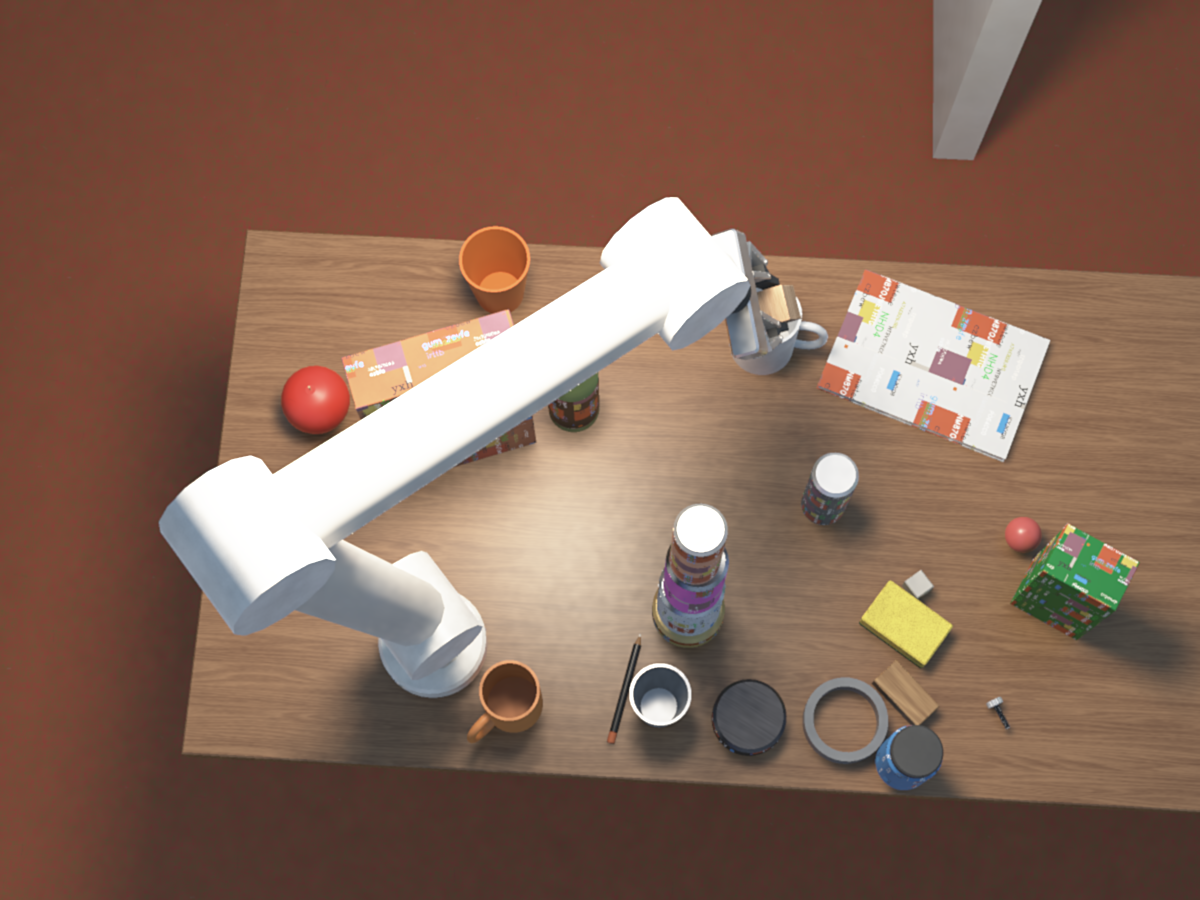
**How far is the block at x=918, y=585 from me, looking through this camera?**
~6.9ft

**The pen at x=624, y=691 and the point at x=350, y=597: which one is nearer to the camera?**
the point at x=350, y=597

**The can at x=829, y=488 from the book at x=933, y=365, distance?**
~0.9ft

